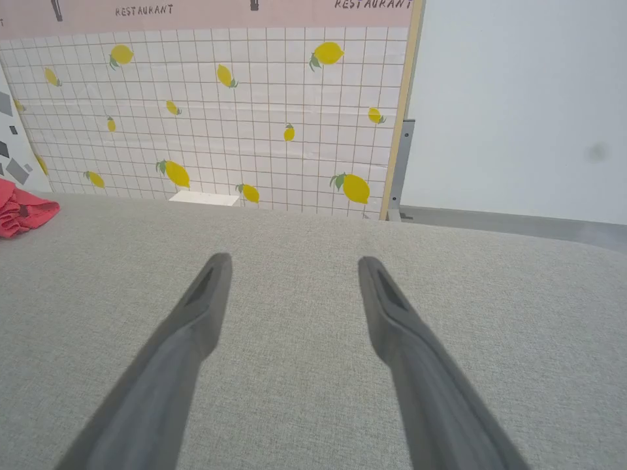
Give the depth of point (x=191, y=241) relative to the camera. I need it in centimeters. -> roughly 40.4 centimeters
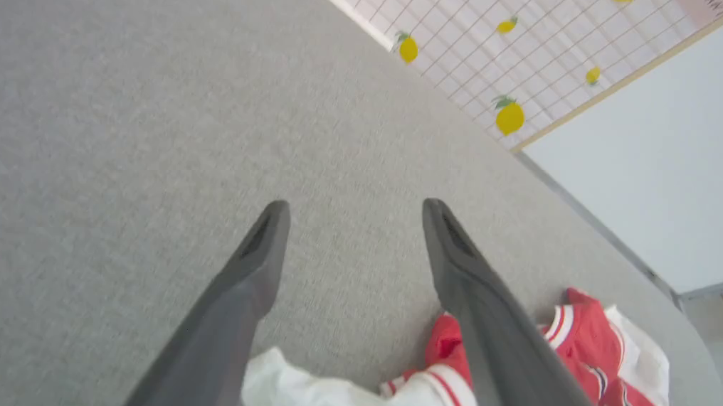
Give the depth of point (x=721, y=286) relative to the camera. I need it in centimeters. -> roughly 143.0 centimeters
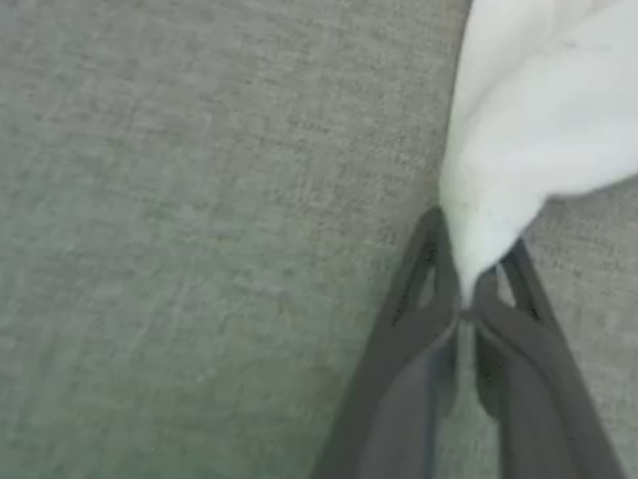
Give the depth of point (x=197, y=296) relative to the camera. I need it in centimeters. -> roughly 10.1 centimeters
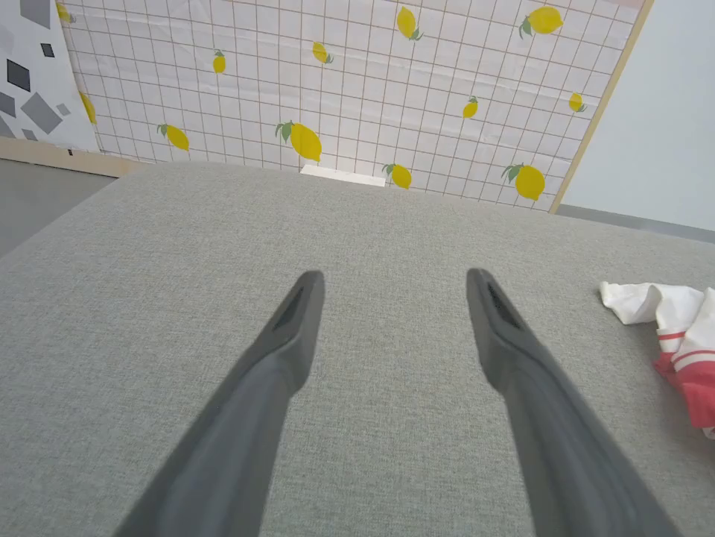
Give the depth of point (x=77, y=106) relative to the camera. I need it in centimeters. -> roughly 93.0 centimeters
